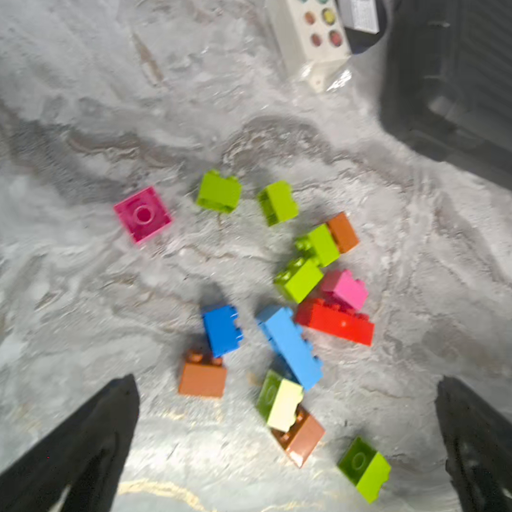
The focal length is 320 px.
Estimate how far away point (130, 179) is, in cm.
26.4
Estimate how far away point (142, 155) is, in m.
0.27
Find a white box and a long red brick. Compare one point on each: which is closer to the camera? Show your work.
White box: at (308, 27), depth ≈ 30.8 cm
Long red brick: at (336, 321), depth ≈ 27.8 cm
Depths: 27.8 < 30.8
Closer to the camera: long red brick
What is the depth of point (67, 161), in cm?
24.9
